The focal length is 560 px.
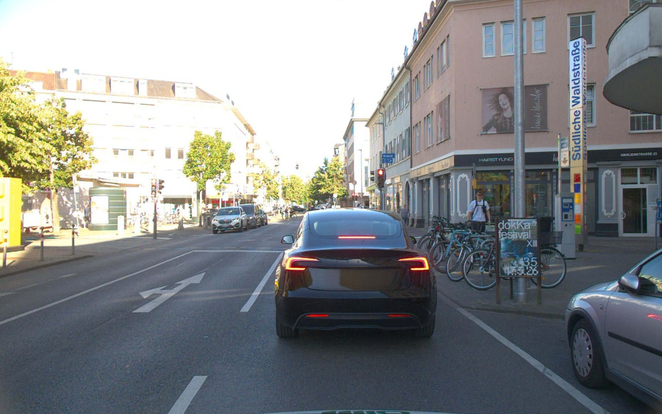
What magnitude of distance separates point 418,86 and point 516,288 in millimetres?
29617

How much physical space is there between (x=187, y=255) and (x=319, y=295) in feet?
41.9

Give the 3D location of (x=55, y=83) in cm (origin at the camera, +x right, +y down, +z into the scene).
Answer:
(-3927, -1602, 7787)

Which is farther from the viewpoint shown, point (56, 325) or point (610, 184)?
point (610, 184)

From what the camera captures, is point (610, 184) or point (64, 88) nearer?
point (610, 184)

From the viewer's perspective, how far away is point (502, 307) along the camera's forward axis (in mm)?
8225

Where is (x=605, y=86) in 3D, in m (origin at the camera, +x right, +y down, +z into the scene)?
(5.33, -2.20, 11.00)

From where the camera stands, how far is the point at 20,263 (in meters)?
16.0

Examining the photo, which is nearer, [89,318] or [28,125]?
[89,318]

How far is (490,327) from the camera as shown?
22.8 feet

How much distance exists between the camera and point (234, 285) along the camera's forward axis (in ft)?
35.7

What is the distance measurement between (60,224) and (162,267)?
885 inches

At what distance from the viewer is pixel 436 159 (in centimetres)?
3134

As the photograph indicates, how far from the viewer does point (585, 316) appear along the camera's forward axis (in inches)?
198

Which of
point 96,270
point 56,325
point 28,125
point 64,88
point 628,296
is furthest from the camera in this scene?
point 64,88

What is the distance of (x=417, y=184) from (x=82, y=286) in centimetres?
2856

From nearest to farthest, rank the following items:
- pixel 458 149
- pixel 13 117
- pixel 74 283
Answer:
pixel 74 283 → pixel 13 117 → pixel 458 149

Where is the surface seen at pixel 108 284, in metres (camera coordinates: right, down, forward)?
(-4.67, 1.57, 11.39)

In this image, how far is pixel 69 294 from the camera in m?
10.2

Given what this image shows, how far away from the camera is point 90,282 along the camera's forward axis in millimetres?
11813

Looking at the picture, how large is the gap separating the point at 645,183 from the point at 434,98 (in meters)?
12.0

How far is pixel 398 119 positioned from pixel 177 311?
39.3 metres

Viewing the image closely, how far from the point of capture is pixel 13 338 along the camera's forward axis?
6.61 meters
